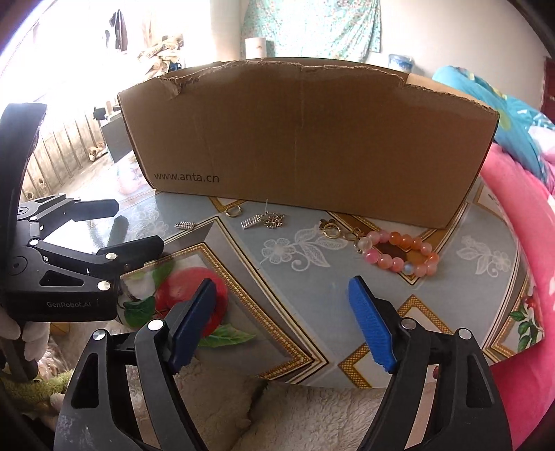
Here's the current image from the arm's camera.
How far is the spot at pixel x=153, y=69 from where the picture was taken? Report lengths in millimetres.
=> 1275 mm.
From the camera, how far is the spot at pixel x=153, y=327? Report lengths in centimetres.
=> 6.5 cm.
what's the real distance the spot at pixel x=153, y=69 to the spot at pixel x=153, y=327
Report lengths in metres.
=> 2.239 m.
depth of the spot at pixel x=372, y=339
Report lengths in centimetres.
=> 7.5 cm.
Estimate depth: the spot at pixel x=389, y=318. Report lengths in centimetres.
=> 7.3 cm.
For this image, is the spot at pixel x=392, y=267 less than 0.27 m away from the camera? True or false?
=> True.
